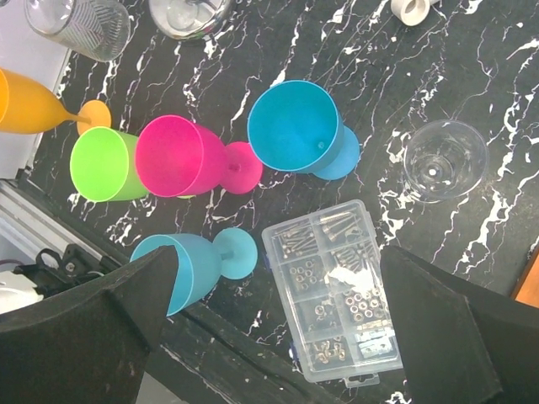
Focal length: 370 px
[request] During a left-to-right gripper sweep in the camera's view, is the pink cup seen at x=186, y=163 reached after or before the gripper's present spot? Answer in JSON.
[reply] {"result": "before"}
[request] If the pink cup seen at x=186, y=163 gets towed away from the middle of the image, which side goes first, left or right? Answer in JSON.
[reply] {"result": "left"}
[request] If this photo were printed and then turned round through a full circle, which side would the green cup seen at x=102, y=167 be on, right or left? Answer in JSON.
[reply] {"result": "left"}
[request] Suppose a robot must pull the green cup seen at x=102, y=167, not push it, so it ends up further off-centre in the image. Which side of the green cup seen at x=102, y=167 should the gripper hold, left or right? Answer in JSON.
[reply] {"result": "left"}
